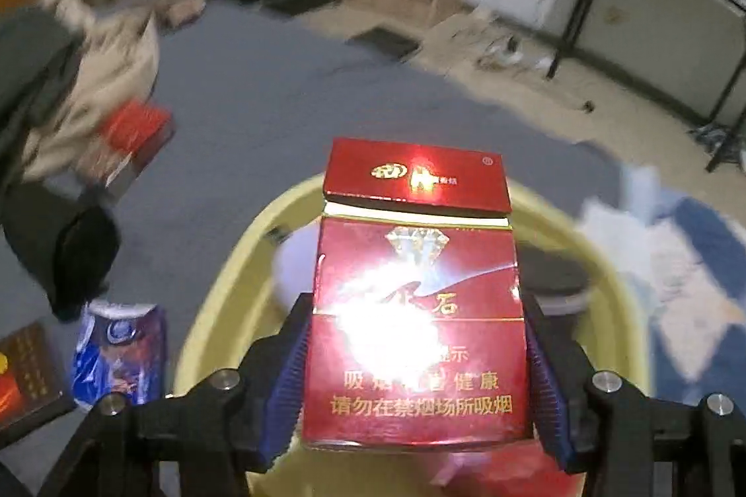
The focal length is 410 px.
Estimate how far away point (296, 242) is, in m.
0.214
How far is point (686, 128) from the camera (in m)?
1.653
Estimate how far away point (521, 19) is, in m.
1.863
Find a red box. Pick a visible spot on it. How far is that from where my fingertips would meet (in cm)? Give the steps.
Where the fingertips would meet: pixel (410, 306), depth ≈ 13.1 cm
Red box: pixel (415, 349), depth ≈ 9.5 cm
Forward = object depth − fingertip depth = 9.5 − 13.1 = -3.6 cm
Right of the fingertips ≈ 0.1 cm
Down from the fingertips ≈ 0.2 cm
Straight-line distance = √(forward² + right² + down²) = √((-3.6)² + 0.1² + 0.2²) = 3.6 cm
